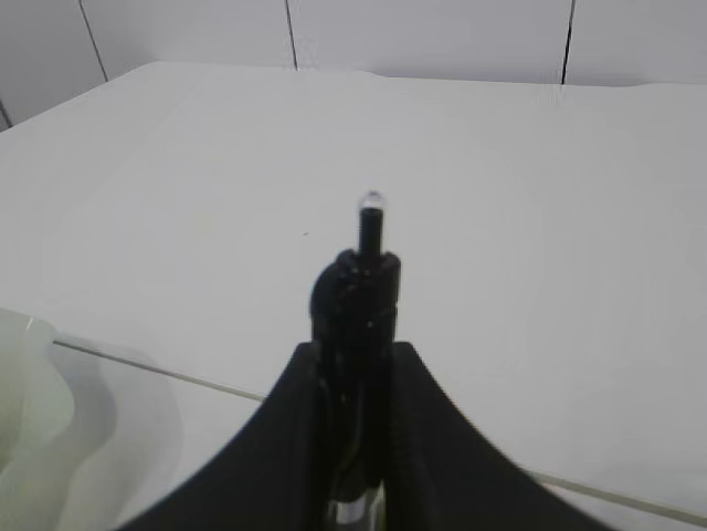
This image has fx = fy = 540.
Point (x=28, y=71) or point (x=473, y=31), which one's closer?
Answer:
Point (x=473, y=31)
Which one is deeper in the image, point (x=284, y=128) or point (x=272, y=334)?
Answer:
Point (x=284, y=128)
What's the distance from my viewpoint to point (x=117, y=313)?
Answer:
415 millimeters
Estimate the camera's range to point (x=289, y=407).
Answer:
87 millimeters
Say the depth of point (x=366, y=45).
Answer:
842 millimeters
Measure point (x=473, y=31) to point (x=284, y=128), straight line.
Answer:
306 millimeters
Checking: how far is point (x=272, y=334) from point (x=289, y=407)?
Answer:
298 millimeters
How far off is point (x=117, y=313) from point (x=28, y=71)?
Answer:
1012 millimeters
